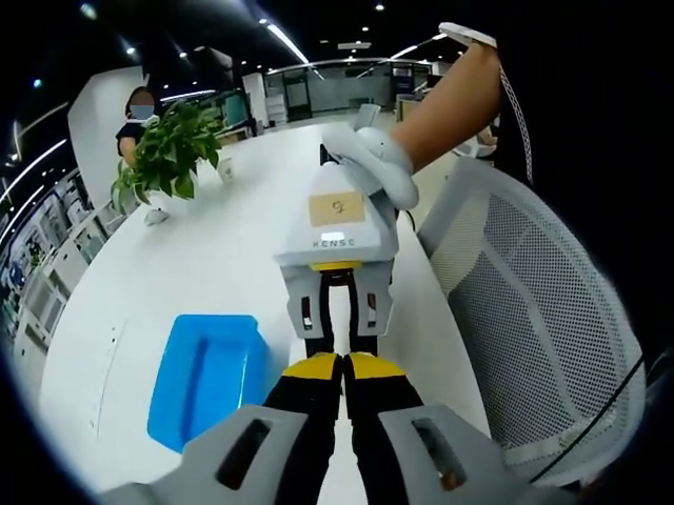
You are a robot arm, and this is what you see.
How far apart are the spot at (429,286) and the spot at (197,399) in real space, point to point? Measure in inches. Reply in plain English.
Straight-line distance, the spot at (429,286) to the spot at (197,399): 13.3 in.

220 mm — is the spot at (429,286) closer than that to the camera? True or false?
false

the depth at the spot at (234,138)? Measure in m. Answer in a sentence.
The distance between the lens and the spot at (234,138) is 2.107 m.

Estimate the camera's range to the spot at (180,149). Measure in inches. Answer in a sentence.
The spot at (180,149) sits 15.4 in from the camera.

